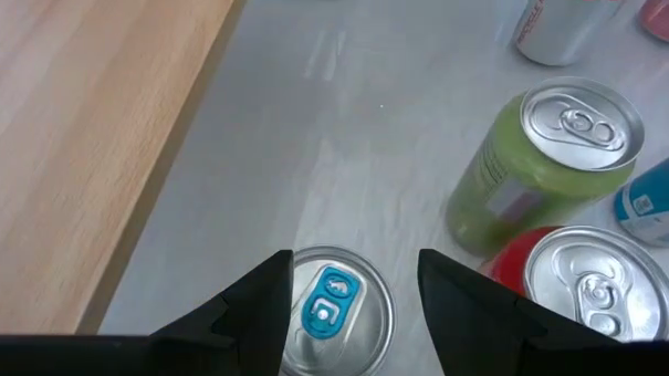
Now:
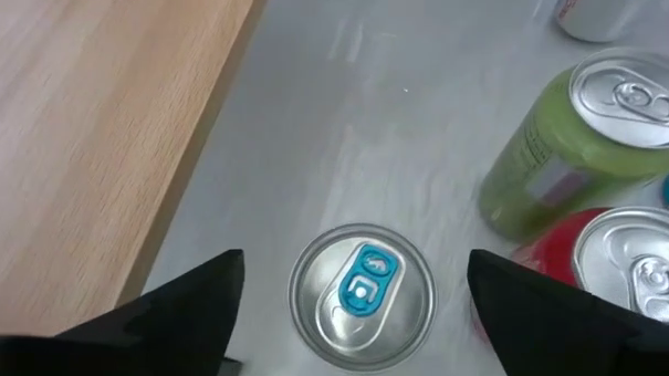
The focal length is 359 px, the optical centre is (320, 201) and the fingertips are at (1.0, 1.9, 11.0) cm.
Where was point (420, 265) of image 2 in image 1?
[380, 286]
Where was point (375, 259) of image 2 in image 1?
[337, 281]
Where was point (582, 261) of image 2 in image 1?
[532, 277]
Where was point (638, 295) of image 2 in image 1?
[582, 310]
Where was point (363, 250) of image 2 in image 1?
[325, 273]
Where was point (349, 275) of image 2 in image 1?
[312, 298]
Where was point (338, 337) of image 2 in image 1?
[301, 360]
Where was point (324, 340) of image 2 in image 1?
[288, 363]
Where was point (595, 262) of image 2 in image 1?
[544, 279]
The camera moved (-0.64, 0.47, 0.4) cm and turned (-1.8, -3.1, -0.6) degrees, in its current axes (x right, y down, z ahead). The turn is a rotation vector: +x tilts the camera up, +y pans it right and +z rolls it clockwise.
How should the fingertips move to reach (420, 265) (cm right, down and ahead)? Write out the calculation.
Same point in image 1: (380, 286)
Lens distortion: small
With the camera's turn undone = (380, 286) rotated by (1.8, 3.1, 0.6) degrees = (399, 276)
Parallax in x = 399 − 420 = -21 px
Pixels from centre = 399 − 320 = 79 px
Depth = (focal length × move right − pixels from centre × move ahead) / parallax = (359 × (-0.64) − 79 × 0.4) / (-21) = (-229.76 − 31.6) / (-21) = -261.36 / (-21) = 12.4 cm
Right of the camera = (x − centre x) × depth / focal length = (420 − 320) × 12.4 / 359 = 3.5 cm
Down from the camera = (y − centre y) × depth / focal length = (265 − 201) × 12.4 / 359 = 2.2 cm
Offset = (right, down, depth) − fingertips = (3.5, 2.2, 12.4) − (1.0, 1.9, 11.0) = (2.5, 0.3, 1.4) cm
Between the fingers? maybe
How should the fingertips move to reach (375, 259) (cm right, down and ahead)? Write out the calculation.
Same point in image 1: (337, 281)
Lens distortion: small
With the camera's turn undone = (337, 281) rotated by (1.8, 3.1, 0.6) degrees = (356, 270)
Parallax in x = 356 − 375 = -19 px
Pixels from centre = 356 − 320 = 36 px
Depth = (focal length × move right − pixels from centre × move ahead) / parallax = (359 × (-0.64) − 36 × 0.4) / (-19) = (-229.76 − 14.4) / (-19) = -244.16 / (-19) = 12.9 cm
Right of the camera = (x − centre x) × depth / focal length = (375 − 320) × 12.9 / 359 = 2.0 cm
Down from the camera = (y − centre y) × depth / focal length = (259 − 201) × 12.9 / 359 = 2.1 cm
Offset = (right, down, depth) − fingertips = (2.0, 2.1, 12.9) − (1.0, 1.9, 11.0) = (1.0, 0.2, 1.9) cm
Between the fingers? no
